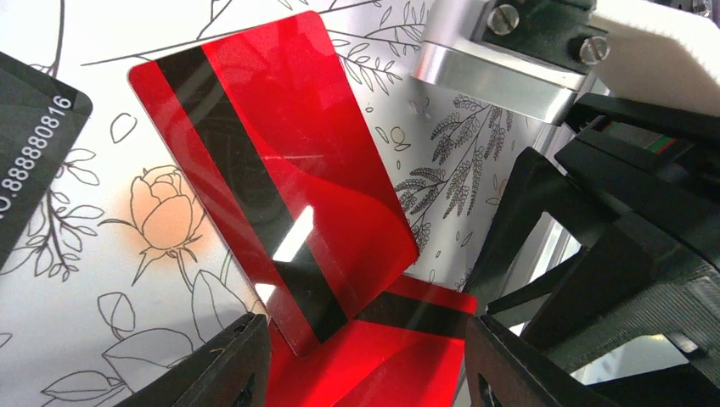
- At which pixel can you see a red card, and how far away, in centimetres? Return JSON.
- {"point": [272, 186], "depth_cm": 9.8}
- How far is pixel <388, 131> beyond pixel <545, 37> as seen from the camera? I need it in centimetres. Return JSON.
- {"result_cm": 4.3}
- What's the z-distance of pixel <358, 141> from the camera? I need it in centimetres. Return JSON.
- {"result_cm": 11.4}
